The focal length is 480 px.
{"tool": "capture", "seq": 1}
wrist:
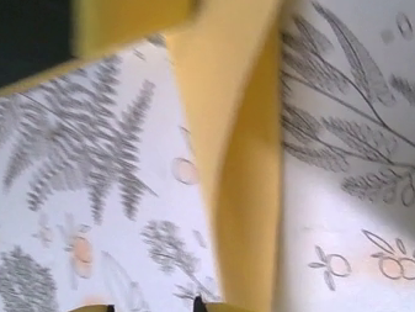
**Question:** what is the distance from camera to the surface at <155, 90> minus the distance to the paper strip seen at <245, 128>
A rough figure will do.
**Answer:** 1 inch.

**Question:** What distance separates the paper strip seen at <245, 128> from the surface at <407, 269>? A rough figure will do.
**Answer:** 2 inches.

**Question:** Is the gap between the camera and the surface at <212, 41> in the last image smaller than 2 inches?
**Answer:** No.

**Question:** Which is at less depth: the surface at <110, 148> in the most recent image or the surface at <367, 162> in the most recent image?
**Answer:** The surface at <367, 162> in the most recent image.

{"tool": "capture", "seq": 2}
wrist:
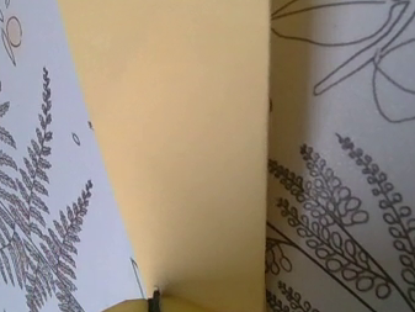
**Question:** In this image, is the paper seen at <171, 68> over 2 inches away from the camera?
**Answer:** Yes.

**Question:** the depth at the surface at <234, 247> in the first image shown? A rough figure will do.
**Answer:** 5 inches.

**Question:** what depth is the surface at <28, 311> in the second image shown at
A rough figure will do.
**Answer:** 5 inches.

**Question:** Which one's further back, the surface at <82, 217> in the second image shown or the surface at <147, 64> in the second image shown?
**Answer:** The surface at <82, 217> in the second image shown.

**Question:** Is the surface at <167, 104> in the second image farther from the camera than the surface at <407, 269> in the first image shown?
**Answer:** No.

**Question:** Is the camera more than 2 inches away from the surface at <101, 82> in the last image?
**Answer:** Yes.

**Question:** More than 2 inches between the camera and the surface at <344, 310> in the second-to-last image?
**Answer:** Yes.

